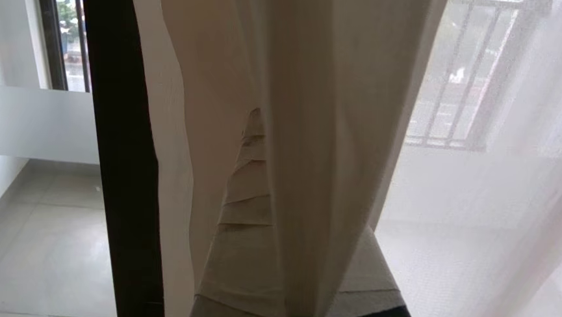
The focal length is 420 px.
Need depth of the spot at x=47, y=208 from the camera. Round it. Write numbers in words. One hundred eighty-four centimetres
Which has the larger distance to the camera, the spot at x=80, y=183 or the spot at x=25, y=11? The spot at x=80, y=183
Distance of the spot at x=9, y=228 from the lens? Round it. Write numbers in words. One hundred seventy-three centimetres
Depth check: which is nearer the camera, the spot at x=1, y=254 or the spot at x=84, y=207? The spot at x=1, y=254
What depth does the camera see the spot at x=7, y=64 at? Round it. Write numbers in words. One hundred seventy-three centimetres
